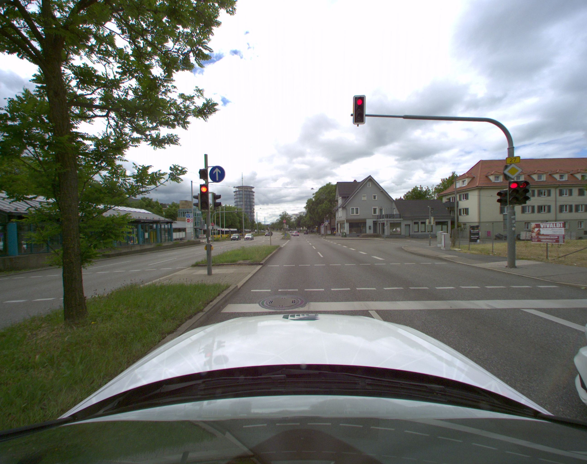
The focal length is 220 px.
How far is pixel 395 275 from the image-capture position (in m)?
7.45

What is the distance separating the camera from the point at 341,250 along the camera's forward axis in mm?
17132

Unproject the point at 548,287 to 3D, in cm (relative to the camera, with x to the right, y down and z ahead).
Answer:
(659, 147, 577)

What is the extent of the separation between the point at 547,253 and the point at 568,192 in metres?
47.2

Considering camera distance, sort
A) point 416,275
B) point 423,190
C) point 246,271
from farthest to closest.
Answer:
point 423,190 → point 246,271 → point 416,275

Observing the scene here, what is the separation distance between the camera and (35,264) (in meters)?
12.2

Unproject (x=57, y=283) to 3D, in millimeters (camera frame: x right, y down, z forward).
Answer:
(-8470, 1835, 7752)

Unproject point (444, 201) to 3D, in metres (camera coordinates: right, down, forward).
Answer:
(32.46, -6.33, 48.60)

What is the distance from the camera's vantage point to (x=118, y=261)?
14.6 meters

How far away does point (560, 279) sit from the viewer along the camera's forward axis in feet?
21.0

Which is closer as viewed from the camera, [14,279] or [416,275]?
[416,275]

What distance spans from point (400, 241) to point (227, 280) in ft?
100

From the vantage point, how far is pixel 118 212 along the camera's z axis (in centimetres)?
359

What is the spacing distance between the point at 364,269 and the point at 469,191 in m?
45.3

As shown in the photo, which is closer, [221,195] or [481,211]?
[221,195]

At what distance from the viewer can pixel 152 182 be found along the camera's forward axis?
11.9 ft

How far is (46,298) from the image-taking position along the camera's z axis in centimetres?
569

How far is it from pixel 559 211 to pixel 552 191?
3.89 meters

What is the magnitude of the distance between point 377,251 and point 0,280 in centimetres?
1967

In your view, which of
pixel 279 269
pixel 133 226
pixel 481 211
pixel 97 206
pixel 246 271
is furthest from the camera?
pixel 481 211

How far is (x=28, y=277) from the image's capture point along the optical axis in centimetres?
966

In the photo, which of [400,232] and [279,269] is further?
[400,232]

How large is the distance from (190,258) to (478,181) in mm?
49166
